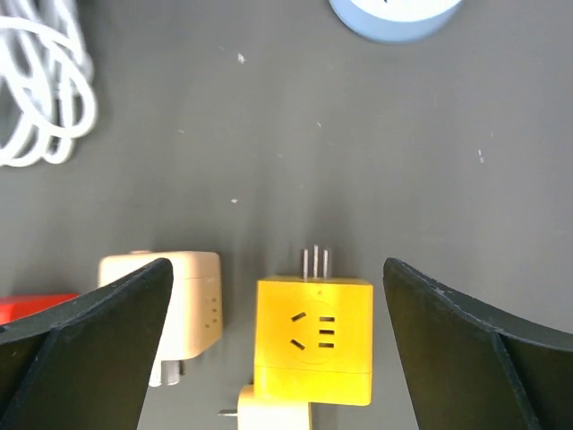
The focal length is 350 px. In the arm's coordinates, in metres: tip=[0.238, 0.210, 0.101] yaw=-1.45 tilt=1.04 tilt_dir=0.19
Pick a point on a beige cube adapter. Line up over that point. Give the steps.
Beige cube adapter: at (193, 320)
Where the gripper would land: (296, 269)
Offset right in the image: about -0.052 m
Offset up in the image: about -0.028 m
Image right, in the arm's axes = (cos(yaw), sin(yaw)) = (cos(-1.45), sin(-1.45)) = (0.121, -0.993)
Image up, in the arm's axes = (-sin(yaw), cos(yaw)) = (0.993, 0.121)
Move = offset right * image right + offset up * image up = -0.052 * (0.121, -0.993) + (-0.028) * (0.993, 0.121) = (-0.034, 0.048) m
New position = tip + move = (0.238, 0.210) + (-0.034, 0.048) = (0.204, 0.258) m
Length of the move = sqrt((-0.034)^2 + 0.048^2) = 0.059 m
Already lined up (within 0.02 m)? 0.059 >= 0.02, so no
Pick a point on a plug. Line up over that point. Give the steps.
Plug: at (313, 339)
Where the gripper would land: (296, 269)
Offset right in the image: about 0.014 m
Offset up in the image: about -0.036 m
Image right, in the arm's axes = (cos(yaw), sin(yaw)) = (cos(-1.45), sin(-1.45)) = (0.121, -0.993)
Image up, in the arm's axes = (-sin(yaw), cos(yaw)) = (0.993, 0.121)
Move = offset right * image right + offset up * image up = 0.014 * (0.121, -0.993) + (-0.036) * (0.993, 0.121) = (-0.034, -0.018) m
New position = tip + move = (0.238, 0.210) + (-0.034, -0.018) = (0.204, 0.192) m
Length of the move = sqrt((-0.034)^2 + (-0.018)^2) = 0.038 m
Already lined up (within 0.02 m)? 0.038 >= 0.02, so no
